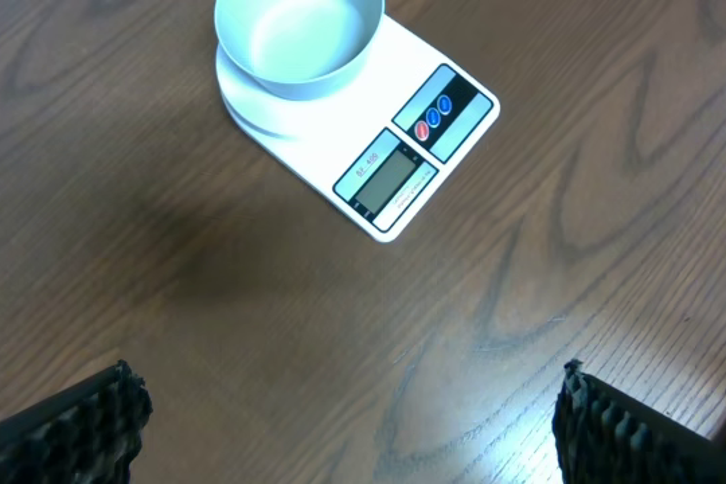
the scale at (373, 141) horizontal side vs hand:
Right
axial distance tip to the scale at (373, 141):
10.7 inches
